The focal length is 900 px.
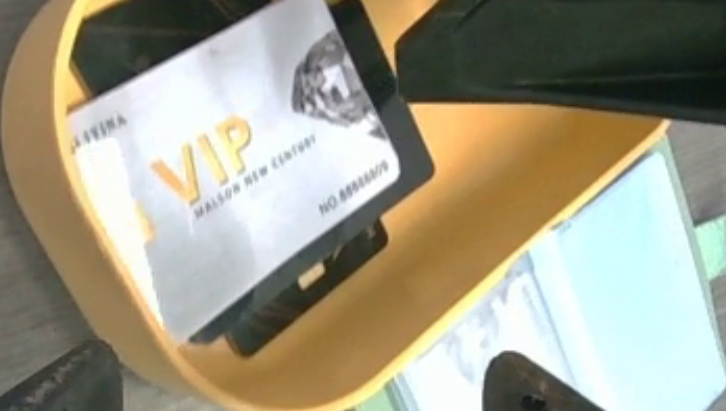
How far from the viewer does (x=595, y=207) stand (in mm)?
287

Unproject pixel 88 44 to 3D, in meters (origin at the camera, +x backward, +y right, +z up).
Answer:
(-0.190, -0.058, 0.034)

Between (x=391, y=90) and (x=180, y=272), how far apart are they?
7.8 centimetres

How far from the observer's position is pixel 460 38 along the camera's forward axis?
176mm

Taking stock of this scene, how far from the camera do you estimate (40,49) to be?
0.157 meters

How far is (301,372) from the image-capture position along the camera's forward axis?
0.646 ft

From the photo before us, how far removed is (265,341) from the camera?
0.208 meters

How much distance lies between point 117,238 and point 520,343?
12.7 centimetres

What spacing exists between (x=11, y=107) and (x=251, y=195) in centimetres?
6.2

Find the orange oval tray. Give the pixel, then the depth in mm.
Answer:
(57, 201), 159 mm

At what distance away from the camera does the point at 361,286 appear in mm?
224

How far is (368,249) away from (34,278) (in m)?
0.083

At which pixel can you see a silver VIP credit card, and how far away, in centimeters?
(240, 159), 20.9 centimeters

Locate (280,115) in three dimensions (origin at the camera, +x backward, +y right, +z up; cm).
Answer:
(-21.7, -2.0, 2.1)

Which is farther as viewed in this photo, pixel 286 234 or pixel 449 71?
pixel 286 234

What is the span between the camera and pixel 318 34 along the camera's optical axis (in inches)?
8.88

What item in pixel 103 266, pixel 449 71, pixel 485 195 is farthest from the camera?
pixel 485 195

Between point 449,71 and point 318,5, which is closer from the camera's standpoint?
point 449,71

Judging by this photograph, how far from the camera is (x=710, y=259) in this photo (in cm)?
33.6
